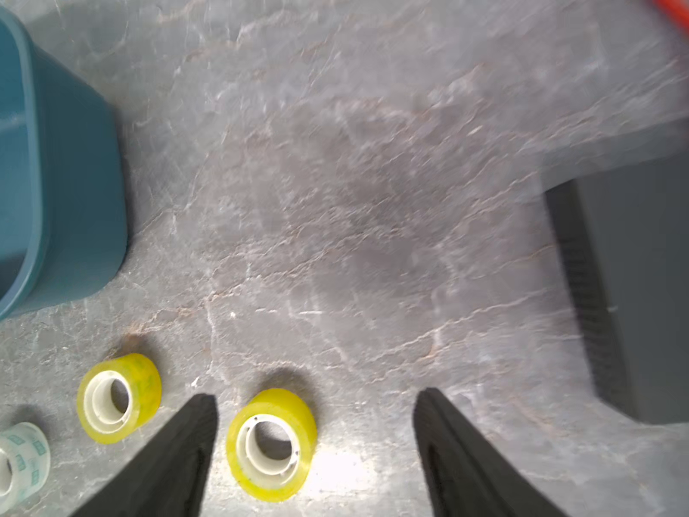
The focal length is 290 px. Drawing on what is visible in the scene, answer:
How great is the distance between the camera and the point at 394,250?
0.560 feet

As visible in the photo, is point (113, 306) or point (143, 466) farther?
point (113, 306)

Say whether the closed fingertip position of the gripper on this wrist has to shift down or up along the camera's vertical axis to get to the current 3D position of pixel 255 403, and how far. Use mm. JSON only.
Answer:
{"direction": "down", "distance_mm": 27}

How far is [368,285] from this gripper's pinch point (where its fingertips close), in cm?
8.6

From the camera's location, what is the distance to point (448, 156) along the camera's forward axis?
170 millimetres

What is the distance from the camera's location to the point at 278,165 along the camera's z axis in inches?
7.09

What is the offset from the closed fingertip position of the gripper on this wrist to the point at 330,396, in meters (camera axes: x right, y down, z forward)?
(0.000, 0.026, 0.075)

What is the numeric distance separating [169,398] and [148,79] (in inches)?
8.20

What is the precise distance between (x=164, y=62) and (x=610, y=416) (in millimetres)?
329

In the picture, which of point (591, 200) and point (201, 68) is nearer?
point (591, 200)

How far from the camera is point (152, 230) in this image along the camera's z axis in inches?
7.37

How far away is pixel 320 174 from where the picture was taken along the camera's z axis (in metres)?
0.18

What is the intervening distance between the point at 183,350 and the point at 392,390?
0.13m

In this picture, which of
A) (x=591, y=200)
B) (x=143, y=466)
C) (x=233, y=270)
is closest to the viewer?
(x=143, y=466)

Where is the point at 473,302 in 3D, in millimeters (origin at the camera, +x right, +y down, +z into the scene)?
(69, 22, 165)

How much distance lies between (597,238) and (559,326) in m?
0.05

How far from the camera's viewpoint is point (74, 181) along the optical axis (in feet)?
0.47

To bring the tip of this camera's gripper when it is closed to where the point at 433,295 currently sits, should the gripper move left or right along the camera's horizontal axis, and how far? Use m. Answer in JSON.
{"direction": "right", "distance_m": 0.058}

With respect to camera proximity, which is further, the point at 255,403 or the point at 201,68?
the point at 201,68

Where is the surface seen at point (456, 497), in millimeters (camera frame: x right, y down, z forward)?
(30, 60, 83)

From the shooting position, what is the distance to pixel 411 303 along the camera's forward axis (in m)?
0.17

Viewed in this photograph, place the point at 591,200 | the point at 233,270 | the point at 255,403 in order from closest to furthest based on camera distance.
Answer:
the point at 591,200 < the point at 255,403 < the point at 233,270

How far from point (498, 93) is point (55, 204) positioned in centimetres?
24.0

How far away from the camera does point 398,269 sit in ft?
0.56

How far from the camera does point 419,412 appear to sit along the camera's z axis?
100mm

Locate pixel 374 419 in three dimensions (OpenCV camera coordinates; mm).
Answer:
(16, 84, 167)

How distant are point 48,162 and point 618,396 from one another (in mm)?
287
